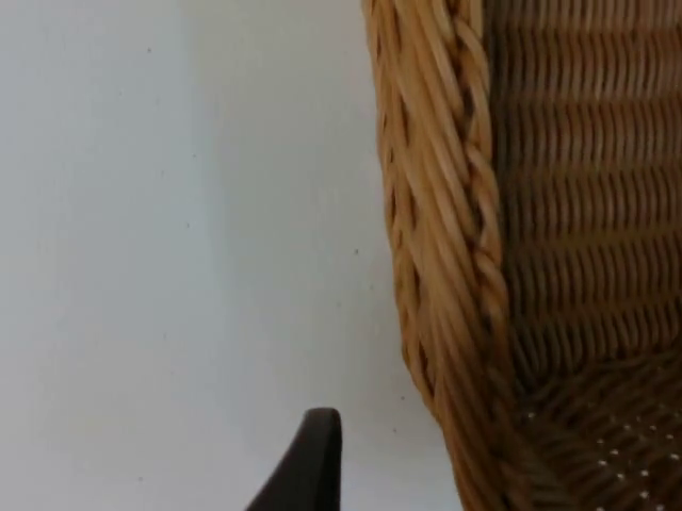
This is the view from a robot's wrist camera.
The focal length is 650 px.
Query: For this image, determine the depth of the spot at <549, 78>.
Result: Close to 21.7 centimetres.
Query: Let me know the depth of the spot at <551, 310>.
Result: It's 21.8 centimetres away.
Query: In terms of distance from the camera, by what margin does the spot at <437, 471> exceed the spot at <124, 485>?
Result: 4.5 centimetres more distance.
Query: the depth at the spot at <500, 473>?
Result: Approximately 14.2 centimetres.
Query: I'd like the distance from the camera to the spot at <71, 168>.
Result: About 16.3 centimetres from the camera.
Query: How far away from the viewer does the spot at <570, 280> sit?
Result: Estimated at 22.2 centimetres.
